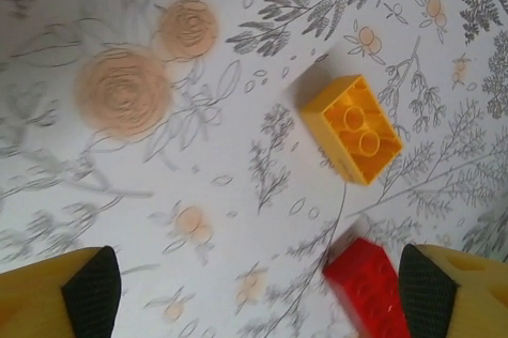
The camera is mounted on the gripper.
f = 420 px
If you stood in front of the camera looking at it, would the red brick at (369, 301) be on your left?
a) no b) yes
b) yes
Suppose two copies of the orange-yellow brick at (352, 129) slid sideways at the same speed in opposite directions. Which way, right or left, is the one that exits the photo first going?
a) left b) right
b) right
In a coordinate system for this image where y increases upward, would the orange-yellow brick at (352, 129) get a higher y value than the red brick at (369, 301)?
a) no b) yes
b) yes
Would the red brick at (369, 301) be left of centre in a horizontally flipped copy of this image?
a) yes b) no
a) yes
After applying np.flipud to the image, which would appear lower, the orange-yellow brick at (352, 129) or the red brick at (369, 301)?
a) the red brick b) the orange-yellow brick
b) the orange-yellow brick
